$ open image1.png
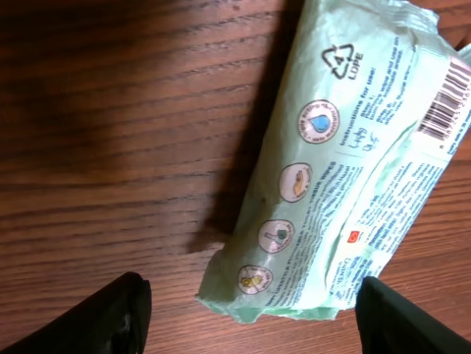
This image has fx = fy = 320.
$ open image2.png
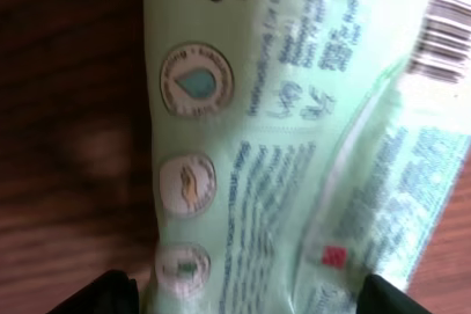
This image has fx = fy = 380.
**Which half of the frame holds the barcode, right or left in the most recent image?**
right

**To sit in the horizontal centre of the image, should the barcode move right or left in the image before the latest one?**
left

